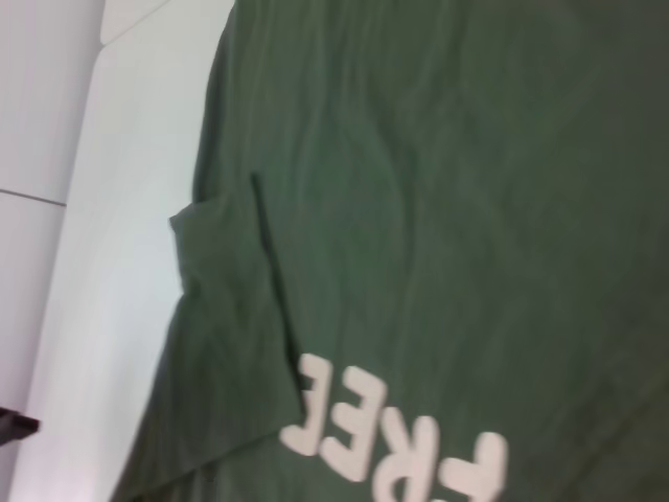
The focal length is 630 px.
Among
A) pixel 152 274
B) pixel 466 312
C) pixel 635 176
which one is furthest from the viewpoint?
pixel 152 274

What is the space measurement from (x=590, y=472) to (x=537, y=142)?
0.132m

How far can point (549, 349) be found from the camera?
249mm

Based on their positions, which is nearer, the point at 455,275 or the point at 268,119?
the point at 455,275

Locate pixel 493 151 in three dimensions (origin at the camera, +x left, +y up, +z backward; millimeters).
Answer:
(-69, 46, -287)

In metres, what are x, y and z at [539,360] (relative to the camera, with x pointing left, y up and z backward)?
(-0.078, -0.042, -0.251)

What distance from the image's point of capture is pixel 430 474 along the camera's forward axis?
0.282m

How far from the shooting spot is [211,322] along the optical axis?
44.1 centimetres

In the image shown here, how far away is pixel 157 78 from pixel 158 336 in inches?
10.46

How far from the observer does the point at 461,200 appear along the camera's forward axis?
296 mm

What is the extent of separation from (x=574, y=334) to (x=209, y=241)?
0.288 m

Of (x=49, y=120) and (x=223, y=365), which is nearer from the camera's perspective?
(x=223, y=365)

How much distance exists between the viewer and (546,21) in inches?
10.94

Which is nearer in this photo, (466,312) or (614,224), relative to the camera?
(614,224)

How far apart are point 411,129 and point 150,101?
0.396 meters

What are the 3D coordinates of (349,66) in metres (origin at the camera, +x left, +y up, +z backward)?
(-0.005, 0.112, -0.380)

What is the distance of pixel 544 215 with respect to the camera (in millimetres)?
261

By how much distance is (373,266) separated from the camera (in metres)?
0.333

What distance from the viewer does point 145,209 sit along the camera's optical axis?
60.5cm

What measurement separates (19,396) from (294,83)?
0.599 m

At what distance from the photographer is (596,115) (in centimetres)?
25.2

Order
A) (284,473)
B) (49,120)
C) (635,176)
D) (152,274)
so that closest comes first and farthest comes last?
(635,176) < (284,473) < (152,274) < (49,120)

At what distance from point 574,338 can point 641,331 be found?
2.5 cm
